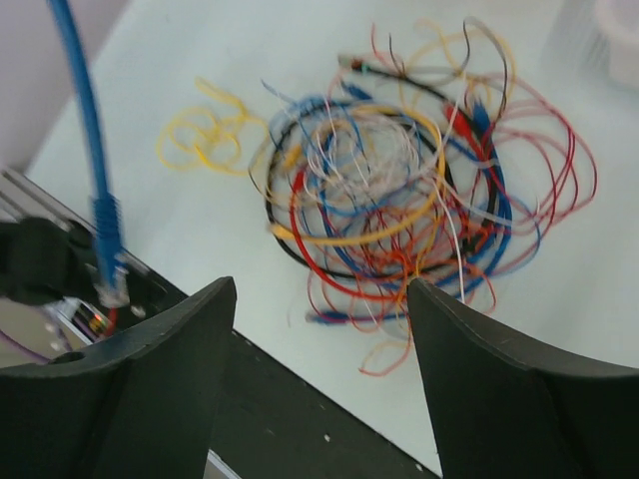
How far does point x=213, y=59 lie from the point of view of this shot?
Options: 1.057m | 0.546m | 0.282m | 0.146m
0.546m
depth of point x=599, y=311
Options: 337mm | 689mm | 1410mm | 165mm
337mm
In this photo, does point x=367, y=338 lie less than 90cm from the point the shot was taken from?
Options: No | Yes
Yes
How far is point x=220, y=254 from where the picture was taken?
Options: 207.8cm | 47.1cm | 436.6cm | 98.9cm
47.1cm
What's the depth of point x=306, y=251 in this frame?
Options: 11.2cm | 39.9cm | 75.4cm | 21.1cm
39.9cm
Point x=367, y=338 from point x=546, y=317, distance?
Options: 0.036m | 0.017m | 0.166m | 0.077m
0.166m
